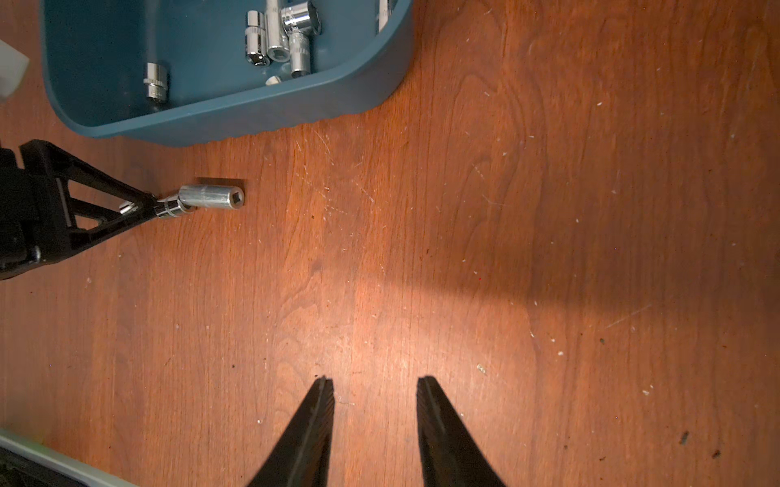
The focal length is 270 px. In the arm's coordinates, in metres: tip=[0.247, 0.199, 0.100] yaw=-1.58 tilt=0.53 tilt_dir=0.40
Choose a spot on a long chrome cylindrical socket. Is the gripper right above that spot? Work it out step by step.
Long chrome cylindrical socket: at (256, 34)
Spot straight below the gripper: (413, 324)
Gap right in the picture ≈ -0.110 m
Gap up in the picture ≈ 0.189 m
Picture right, in the arm's axes = (cos(yaw), sin(yaw)) = (cos(-1.58), sin(-1.58)) = (-0.009, -1.000)
Picture up, in the arm's axes = (-sin(yaw), cos(yaw)) = (1.000, -0.009)
Move = gap right × picture right + gap up × picture up = -0.110 × (-0.009, -1.000) + 0.189 × (1.000, -0.009) = (0.190, 0.108) m
New position = tip + move = (0.247, 0.199) + (0.190, 0.108) = (0.437, 0.307) m
Length of the move = √(0.190² + 0.108²) = 0.219 m
Lined up (within 0.02 m)? 0.219 ≥ 0.02, so no
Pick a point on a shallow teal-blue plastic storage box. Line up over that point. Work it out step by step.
Shallow teal-blue plastic storage box: at (101, 39)
Spot straight below the gripper: (413, 324)
Gap right in the picture ≈ -0.228 m
Gap up in the picture ≈ 0.192 m
Picture right, in the arm's axes = (cos(yaw), sin(yaw)) = (cos(-1.58), sin(-1.58)) = (-0.009, -1.000)
Picture up, in the arm's axes = (-sin(yaw), cos(yaw)) = (1.000, -0.009)
Move = gap right × picture right + gap up × picture up = -0.228 × (-0.009, -1.000) + 0.192 × (1.000, -0.009) = (0.194, 0.226) m
New position = tip + move = (0.247, 0.199) + (0.194, 0.226) = (0.441, 0.425) m
Length of the move = √(0.194² + 0.226²) = 0.298 m
Lined up before the move (within 0.02 m)? 0.298 ≥ 0.02, so no
